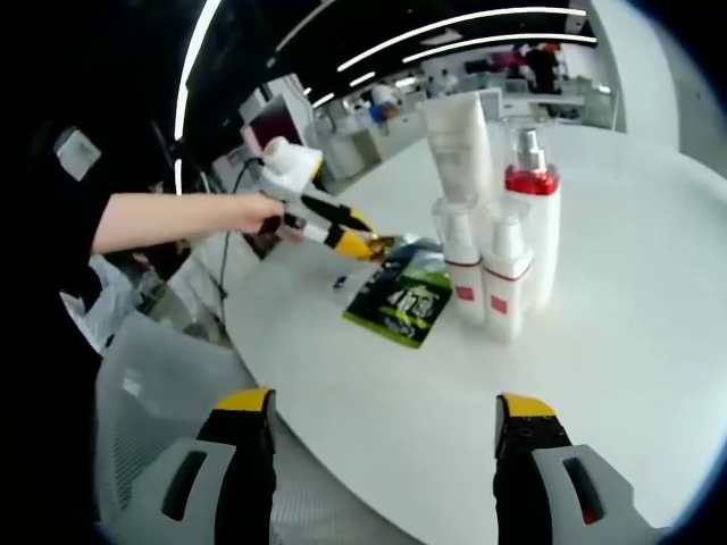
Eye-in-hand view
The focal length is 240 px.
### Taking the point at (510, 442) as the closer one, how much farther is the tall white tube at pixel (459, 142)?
The tall white tube at pixel (459, 142) is 2.8 inches farther back.

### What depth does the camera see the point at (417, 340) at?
The camera is 8.7 inches from the point at (417, 340).

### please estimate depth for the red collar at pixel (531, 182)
4.7 inches or so.

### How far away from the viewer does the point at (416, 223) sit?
15.0 inches, roughly.

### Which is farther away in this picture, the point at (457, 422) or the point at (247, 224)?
I'd go with the point at (247, 224).

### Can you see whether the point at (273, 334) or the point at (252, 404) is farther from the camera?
Probably the point at (273, 334).

